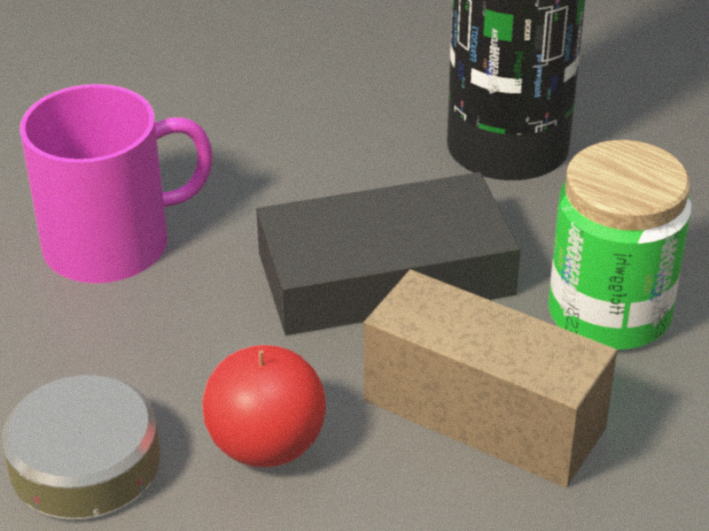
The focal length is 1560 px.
Check whether the mug at (x=106, y=194) lies at a greater depth than point (x=447, y=39).
Nope
For this image, determine the depth of the box at (x=487, y=376). Answer in a sentence.
From where the picture was taken, the box at (x=487, y=376) is about 33.5in away.
Find the depth of the jar at (x=619, y=243). Answer in a sentence.
Looking through the camera, the jar at (x=619, y=243) is about 35.2in away.
Is point (x=110, y=109) in front of point (x=361, y=495), as seen from the camera?
Nope
Which has the larger distance to the camera, point (x=61, y=427) or point (x=243, y=101)? Answer in a sentence.
Depth comparison of point (x=61, y=427) and point (x=243, y=101): the farther is point (x=243, y=101).
